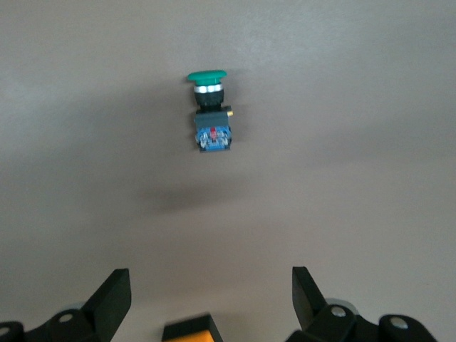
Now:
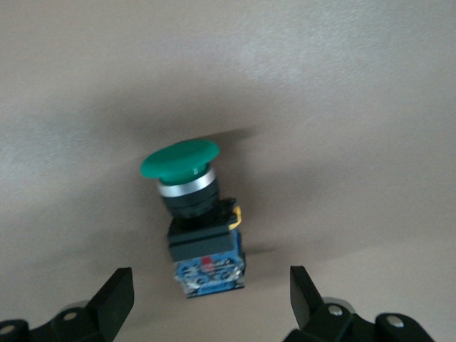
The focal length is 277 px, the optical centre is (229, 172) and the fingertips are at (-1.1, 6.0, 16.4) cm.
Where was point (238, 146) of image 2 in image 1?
[236, 77]
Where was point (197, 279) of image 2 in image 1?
[206, 140]
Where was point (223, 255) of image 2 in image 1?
[221, 128]
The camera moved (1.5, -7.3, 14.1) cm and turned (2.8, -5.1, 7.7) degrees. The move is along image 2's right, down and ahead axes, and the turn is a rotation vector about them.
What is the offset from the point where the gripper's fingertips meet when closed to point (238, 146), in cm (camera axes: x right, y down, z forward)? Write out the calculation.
In image 1: (236, 77)
Lens distortion: small
Without the rotation = (236, 77) rotated by (-2.8, 5.1, -7.7) degrees = (249, 90)
Shift in y = 90 - 146 = -56 px
Pixels from centre = 90 - 172 = -82 px
Depth = (focal length * move down - pixels from centre * move ahead) / shift = (277 * (-7.3) - (-82) * 14.1) / (-56) = (-2022.1 - (-1156.2)) / (-56) = -865.9 / (-56) = 15.5 cm
Right of the camera = (x - centre x) * depth / focal length = (238 - 229) * 15.5 / 277 = 0.5 cm
Down from the camera = (y - centre y) * depth / focal length = (146 - 172) * 15.5 / 277 = -1.5 cm
Offset = (right, down, depth) - fingertips = (0.5, -1.5, 15.5) - (-1.1, 6.0, 16.4) = (1.6, -7.5, -0.9) cm
Between the fingers? no
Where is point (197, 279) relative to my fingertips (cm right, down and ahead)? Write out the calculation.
In image 1: (206, 140)
Lens distortion: small
Without the rotation = (206, 140) rotated by (-2.8, 5.1, -7.7) degrees = (228, 155)
Shift in y = 155 - 279 = -124 px
Pixels from centre = 155 - 172 = -17 px
Depth = (focal length * move down - pixels from centre * move ahead) / shift = (277 * (-7.3) - (-17) * 14.1) / (-124) = (-2022.1 - (-239.7)) / (-124) = -1782.4 / (-124) = 14.4 cm
Right of the camera = (x - centre x) * depth / focal length = (197 - 229) * 14.4 / 277 = -1.7 cm
Down from the camera = (y - centre y) * depth / focal length = (279 - 172) * 14.4 / 277 = 5.6 cm
Offset = (right, down, depth) - fingertips = (-1.7, 5.6, 14.4) - (-1.1, 6.0, 16.4) = (-0.6, -0.4, -2.0) cm
Between the fingers? yes
